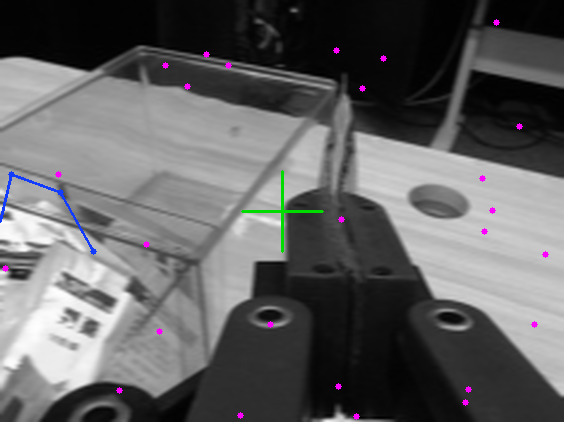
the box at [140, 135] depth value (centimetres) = 41.2
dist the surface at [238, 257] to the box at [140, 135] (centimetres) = 20.6
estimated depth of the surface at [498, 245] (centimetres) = 39.0
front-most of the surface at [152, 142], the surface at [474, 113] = surface at [152, 142]
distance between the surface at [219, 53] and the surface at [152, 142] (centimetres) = 121.7
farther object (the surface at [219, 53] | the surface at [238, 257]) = surface at [219, 53]
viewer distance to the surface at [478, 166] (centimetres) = 47.9
